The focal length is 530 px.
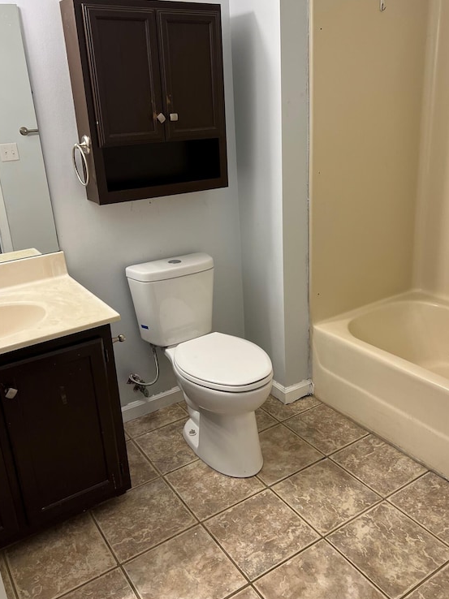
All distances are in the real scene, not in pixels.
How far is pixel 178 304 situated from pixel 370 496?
1098mm

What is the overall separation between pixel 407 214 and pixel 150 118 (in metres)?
1.43

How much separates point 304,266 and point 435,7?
136cm

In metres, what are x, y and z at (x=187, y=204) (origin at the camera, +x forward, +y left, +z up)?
(2.48, 0.17, 0.45)

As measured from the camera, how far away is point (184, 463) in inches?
89.2

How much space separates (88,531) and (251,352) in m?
0.89

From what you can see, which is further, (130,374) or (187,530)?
(130,374)

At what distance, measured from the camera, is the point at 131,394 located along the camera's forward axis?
8.47 feet

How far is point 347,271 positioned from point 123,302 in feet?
3.57

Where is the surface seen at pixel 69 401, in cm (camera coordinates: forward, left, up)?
(178, 51, -34)

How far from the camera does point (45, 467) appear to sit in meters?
1.80

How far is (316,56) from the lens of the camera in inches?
85.6

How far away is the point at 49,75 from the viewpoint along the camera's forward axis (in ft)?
6.61

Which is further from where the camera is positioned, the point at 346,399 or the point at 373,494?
the point at 346,399

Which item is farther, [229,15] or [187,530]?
[229,15]

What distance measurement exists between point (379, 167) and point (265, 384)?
123 cm

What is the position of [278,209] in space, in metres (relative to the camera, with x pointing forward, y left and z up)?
(2.36, -0.24, 0.41)

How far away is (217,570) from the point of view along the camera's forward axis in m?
1.75

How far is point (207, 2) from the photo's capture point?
2.26 meters

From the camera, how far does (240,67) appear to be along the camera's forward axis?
2.36 m

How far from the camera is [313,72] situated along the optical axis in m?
2.19
